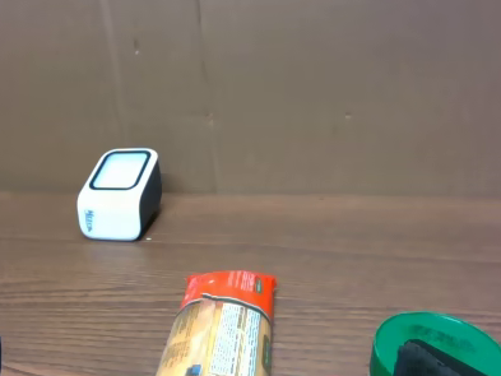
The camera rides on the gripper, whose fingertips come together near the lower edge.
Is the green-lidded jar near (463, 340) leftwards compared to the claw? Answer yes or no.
No
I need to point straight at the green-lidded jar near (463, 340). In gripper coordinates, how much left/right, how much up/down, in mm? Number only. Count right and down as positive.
[144, 88]
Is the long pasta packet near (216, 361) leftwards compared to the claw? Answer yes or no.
No
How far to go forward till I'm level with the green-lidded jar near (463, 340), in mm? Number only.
103
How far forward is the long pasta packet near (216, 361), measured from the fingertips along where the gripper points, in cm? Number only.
14.8
